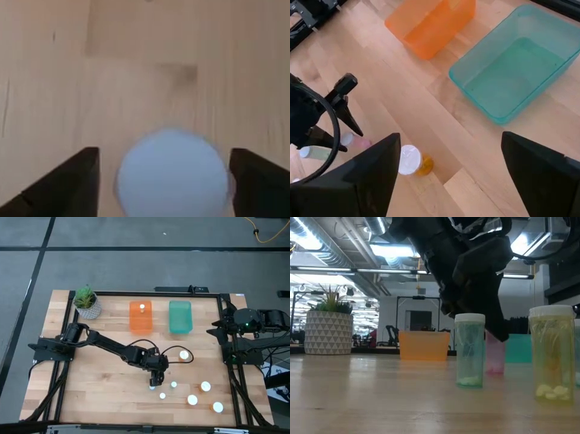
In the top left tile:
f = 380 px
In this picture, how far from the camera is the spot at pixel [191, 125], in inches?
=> Approximately 6.0in.
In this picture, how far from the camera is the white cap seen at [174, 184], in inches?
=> Approximately 3.9in.
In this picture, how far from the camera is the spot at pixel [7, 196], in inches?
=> Approximately 5.5in.
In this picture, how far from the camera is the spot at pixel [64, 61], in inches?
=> Approximately 6.1in.
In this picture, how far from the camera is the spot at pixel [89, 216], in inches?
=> Approximately 3.8in.
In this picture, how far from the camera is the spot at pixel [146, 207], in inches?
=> Approximately 3.8in.
